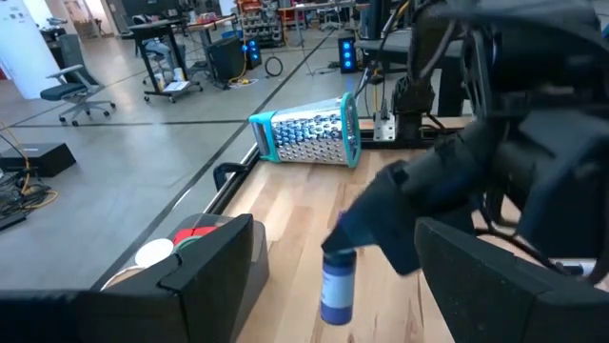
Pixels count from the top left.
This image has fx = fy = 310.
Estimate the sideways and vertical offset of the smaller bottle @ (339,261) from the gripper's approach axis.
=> Shift 1.9 centimeters to the right and 11.8 centimeters down.
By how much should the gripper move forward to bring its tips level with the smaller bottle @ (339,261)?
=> 14.6 centimeters along the approach axis.
